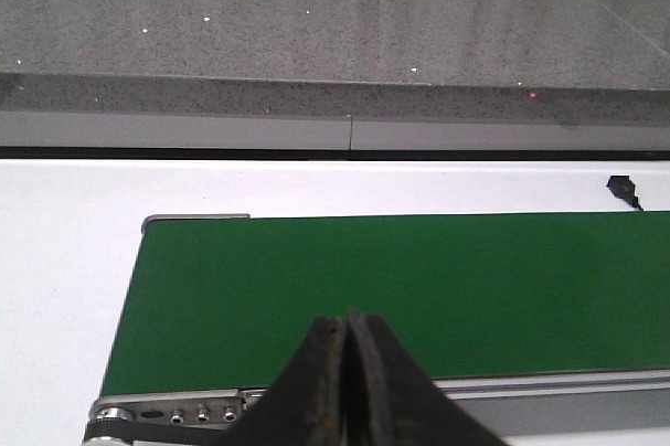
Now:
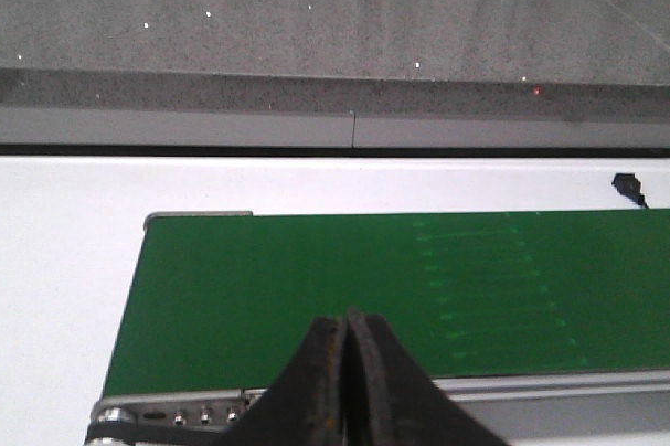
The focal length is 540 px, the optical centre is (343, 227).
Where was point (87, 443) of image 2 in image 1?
[86, 440]
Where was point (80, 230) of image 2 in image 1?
[78, 232]
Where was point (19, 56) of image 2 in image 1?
[18, 61]
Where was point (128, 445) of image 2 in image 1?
[126, 442]
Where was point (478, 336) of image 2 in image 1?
[473, 336]
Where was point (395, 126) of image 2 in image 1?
[392, 129]
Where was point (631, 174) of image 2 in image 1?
[626, 177]
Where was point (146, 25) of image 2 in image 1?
[144, 30]
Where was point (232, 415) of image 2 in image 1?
[229, 414]
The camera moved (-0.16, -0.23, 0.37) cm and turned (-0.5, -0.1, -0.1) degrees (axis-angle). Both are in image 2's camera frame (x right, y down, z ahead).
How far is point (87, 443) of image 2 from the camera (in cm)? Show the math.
In image 1: (86, 440)
Lens distortion: small
With the camera's turn undone = (86, 440) rotated by (0.5, 0.1, 0.1) degrees = (88, 434)
Disparity in y = 434 − 443 = -9 px, too small to triangulate
Estimated depth ≈ 27.6 cm
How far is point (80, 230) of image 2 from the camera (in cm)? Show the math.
In image 1: (78, 232)
Lens distortion: small
With the camera's turn undone = (78, 232) rotated by (0.5, 0.1, 0.1) degrees = (79, 227)
Disparity in y = 227 − 230 = -3 px, too small to triangulate
Estimated depth ≈ 49.3 cm
